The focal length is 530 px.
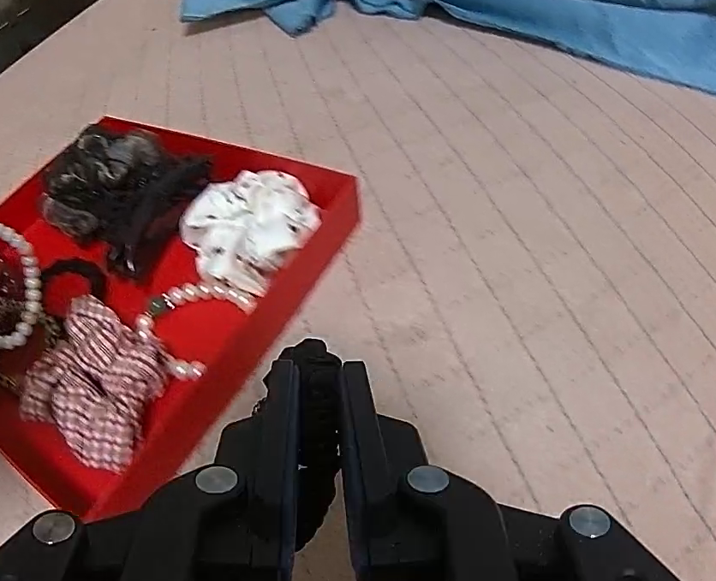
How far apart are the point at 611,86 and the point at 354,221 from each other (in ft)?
0.894

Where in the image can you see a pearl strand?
(199, 295)

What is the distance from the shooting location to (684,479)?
20.2cm

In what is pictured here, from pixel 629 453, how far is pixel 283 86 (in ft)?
1.296

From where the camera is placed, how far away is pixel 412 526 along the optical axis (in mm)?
79

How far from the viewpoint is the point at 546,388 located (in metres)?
0.244

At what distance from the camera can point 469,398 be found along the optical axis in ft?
0.808

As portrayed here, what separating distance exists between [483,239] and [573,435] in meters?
0.131

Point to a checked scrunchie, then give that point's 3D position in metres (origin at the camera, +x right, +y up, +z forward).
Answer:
(92, 394), at (-0.123, -0.051, 0.223)

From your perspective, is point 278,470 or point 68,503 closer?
point 278,470

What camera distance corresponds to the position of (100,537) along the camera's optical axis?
0.068 m

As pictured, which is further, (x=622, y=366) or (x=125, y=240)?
(x=125, y=240)

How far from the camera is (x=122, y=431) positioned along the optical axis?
0.213 m

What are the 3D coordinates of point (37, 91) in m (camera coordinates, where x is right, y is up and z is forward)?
(-0.393, 0.239, 0.525)

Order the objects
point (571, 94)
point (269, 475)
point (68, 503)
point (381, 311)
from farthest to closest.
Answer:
point (571, 94)
point (381, 311)
point (68, 503)
point (269, 475)

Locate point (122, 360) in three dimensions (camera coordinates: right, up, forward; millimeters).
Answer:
(-112, -36, 233)

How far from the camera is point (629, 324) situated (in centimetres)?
25.9

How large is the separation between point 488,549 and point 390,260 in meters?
0.243

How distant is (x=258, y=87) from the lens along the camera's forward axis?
444 millimetres
